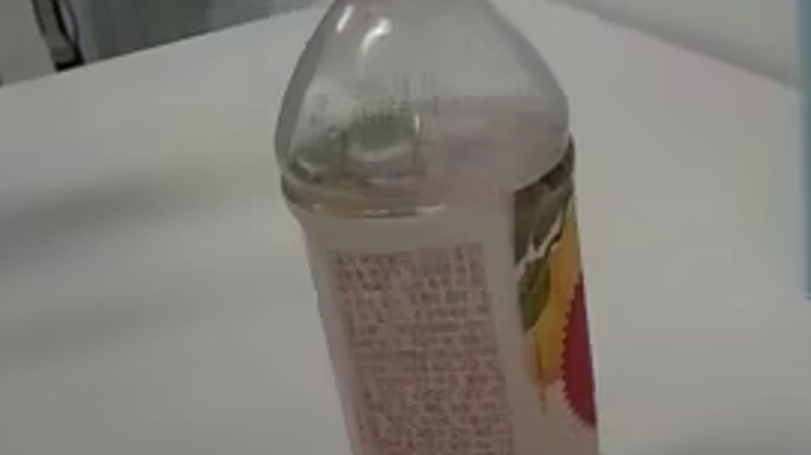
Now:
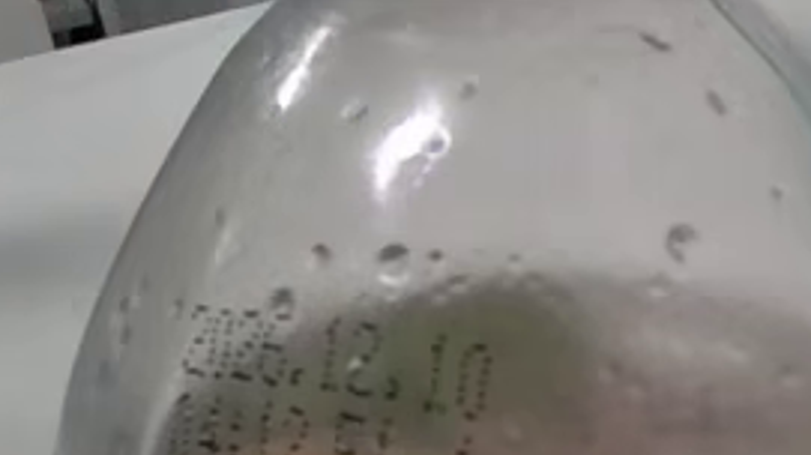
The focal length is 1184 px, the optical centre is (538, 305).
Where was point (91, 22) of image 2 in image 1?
[72, 55]
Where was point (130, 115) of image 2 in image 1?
[166, 109]
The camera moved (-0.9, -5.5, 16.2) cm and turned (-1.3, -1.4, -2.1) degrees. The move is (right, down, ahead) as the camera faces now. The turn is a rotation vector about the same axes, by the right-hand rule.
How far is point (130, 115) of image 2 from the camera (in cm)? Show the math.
Same point in image 1: (166, 109)
Lens distortion: small
Corrected for the turn = (166, 109) rotated by (1.3, 1.4, 2.1) degrees = (204, 70)
Parallax in x = 204 - 130 = 74 px
Pixels from centre = 204 - 538 = -334 px
Depth = (focal length * move right - pixels from centre * move ahead) / parallax = (1184 * (-0.9) - (-334) * 16.2) / 74 = (-1065.6 - (-5410.8)) / 74 = 4345.2 / 74 = 58.7 cm
